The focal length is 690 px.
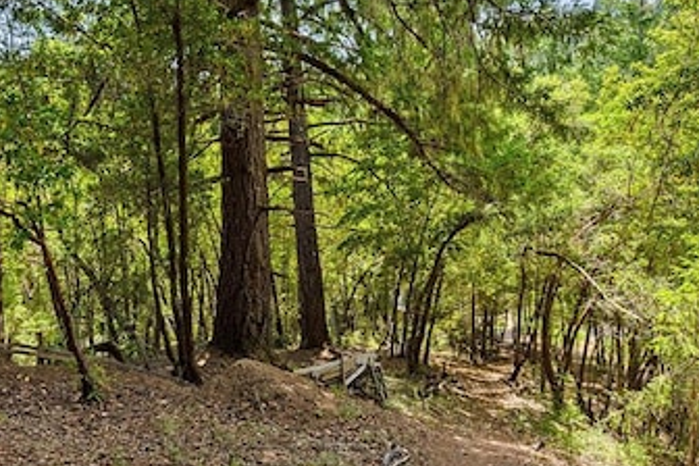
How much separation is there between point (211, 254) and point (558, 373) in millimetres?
9167

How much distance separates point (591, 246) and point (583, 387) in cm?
584

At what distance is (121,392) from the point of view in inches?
229

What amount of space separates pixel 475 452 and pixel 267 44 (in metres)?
5.05

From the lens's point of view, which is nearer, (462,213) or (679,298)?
(679,298)

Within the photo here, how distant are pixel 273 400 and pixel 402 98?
12.5 ft

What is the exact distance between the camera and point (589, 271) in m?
11.9

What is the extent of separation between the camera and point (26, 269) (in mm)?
13155

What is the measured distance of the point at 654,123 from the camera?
8282mm

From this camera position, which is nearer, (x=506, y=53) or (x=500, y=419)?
(x=506, y=53)

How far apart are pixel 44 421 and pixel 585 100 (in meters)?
12.1

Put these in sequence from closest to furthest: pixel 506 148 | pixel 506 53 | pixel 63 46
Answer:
1. pixel 63 46
2. pixel 506 53
3. pixel 506 148

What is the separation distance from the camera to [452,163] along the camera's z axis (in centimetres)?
923

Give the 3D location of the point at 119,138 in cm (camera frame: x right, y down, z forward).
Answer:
(-224, -92, 650)

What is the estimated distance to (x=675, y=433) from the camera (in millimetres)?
15116

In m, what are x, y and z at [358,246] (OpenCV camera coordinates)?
(0.14, 0.25, 13.44)

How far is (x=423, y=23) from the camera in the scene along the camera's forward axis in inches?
314

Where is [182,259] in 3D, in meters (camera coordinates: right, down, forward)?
(-1.47, 0.22, 5.91)

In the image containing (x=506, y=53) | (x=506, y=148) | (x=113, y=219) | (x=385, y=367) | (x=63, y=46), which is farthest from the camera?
(x=385, y=367)

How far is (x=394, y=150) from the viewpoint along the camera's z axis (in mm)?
9720

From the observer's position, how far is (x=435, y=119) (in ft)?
27.1

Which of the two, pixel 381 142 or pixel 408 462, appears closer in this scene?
pixel 408 462

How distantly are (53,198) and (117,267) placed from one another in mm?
7987
